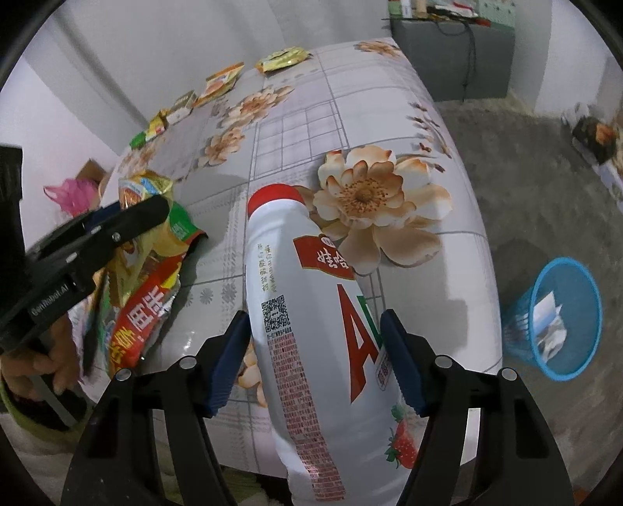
The distance from the camera to point (199,81) exceeds that to point (171,298) by 21.9 inches.
Measured from the camera, the closer of point (388,141) and point (231,108) is point (388,141).
Looking through the camera, point (420,345) is about 3.3 inches away.
Looking through the camera, point (347,461) is about 2.5 inches away.
The actual distance between point (231,108) and point (234,212) is close to 8.8 inches.
Measured from the camera, point (234,212) is 8.3 inches away.
